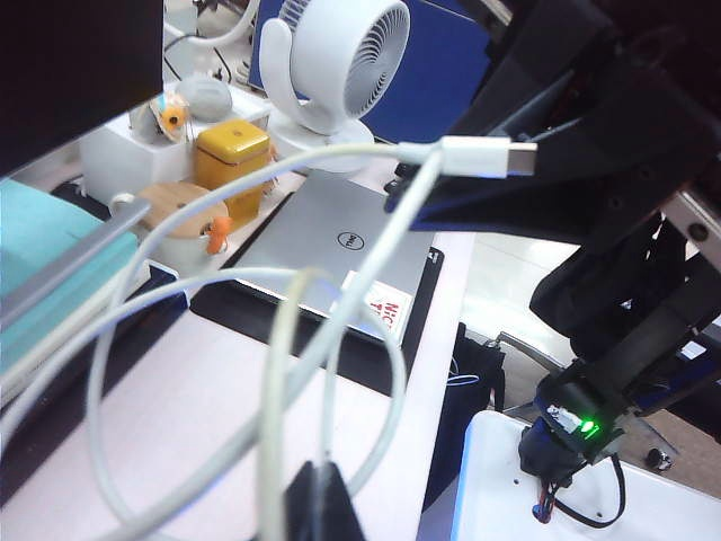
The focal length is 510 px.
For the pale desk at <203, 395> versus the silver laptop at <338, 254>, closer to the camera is the pale desk.
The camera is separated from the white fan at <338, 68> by seventy-one centimetres.
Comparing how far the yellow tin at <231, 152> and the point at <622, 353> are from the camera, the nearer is the point at <622, 353>.
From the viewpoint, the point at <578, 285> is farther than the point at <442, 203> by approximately one hundred sixteen centimetres.
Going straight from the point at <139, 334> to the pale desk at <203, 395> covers nine centimetres.
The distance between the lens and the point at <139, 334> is fifty-two centimetres.
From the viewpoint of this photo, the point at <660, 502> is fifty-seven centimetres away.
